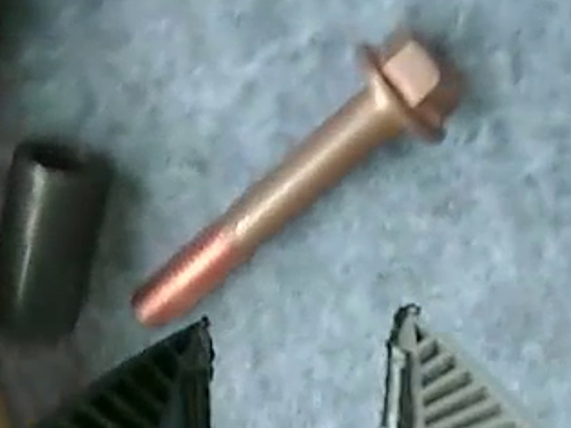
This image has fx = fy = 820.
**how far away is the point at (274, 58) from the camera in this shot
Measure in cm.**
about 14.4 cm

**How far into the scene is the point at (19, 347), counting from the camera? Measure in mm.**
about 173 mm

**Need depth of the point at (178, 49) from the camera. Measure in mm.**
about 146 mm

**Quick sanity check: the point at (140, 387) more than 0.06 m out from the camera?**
yes

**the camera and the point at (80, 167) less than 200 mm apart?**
yes

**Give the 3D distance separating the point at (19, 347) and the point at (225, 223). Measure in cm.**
about 5.8 cm

